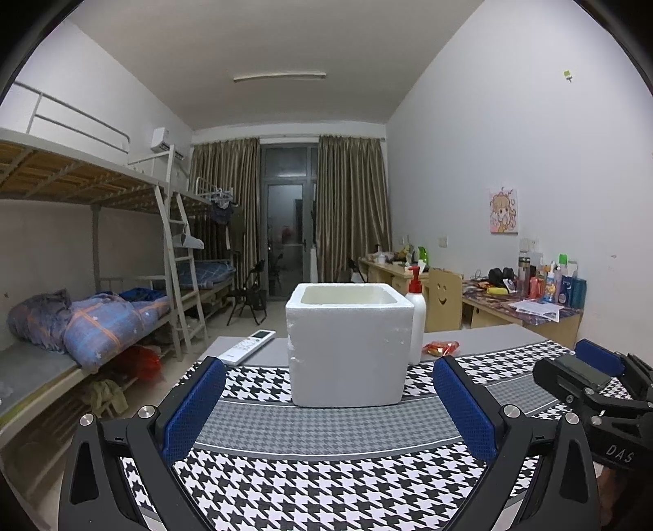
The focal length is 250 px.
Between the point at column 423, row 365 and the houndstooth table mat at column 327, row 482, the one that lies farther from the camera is the point at column 423, row 365.
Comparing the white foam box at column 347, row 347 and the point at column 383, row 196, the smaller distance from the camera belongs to the white foam box at column 347, row 347.
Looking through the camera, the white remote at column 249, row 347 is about 0.5 m away.
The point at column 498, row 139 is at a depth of 1.3 m.
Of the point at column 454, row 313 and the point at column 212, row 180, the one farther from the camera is the point at column 212, row 180.
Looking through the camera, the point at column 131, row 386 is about 1.3 m away.
